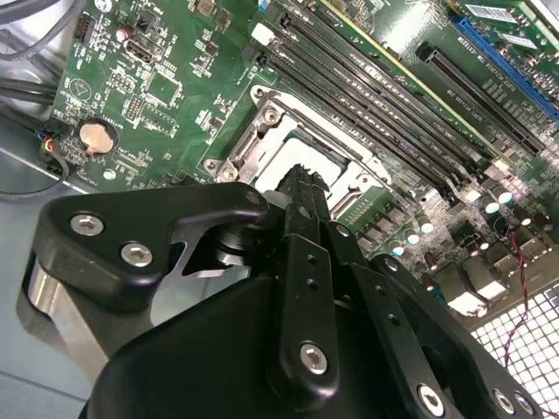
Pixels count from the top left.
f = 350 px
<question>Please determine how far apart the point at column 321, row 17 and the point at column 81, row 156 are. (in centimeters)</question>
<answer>Around 16.9 cm.</answer>
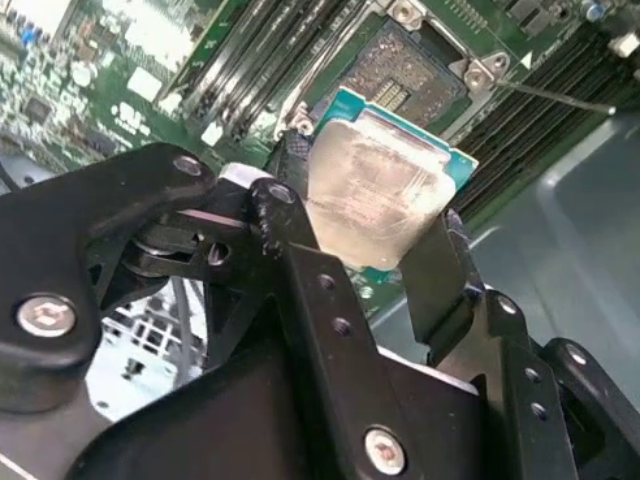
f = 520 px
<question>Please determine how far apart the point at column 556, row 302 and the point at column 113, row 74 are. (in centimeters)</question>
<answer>Around 22.7 cm.</answer>
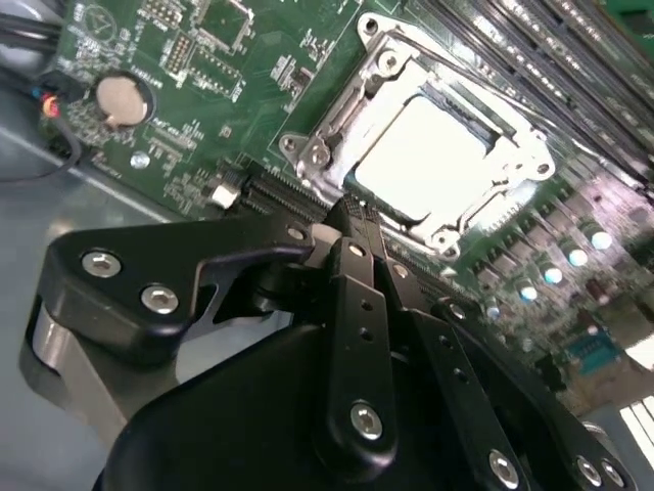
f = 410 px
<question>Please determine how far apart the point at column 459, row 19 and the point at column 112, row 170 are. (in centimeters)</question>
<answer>Around 15.9 cm.</answer>
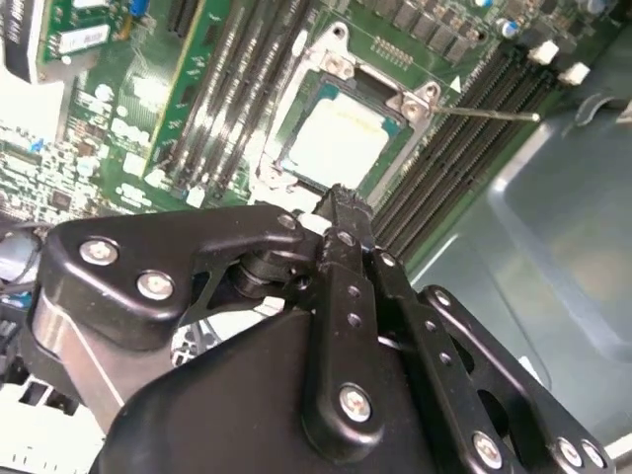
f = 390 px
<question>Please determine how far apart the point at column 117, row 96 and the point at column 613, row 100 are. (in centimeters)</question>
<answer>Around 24.1 cm.</answer>
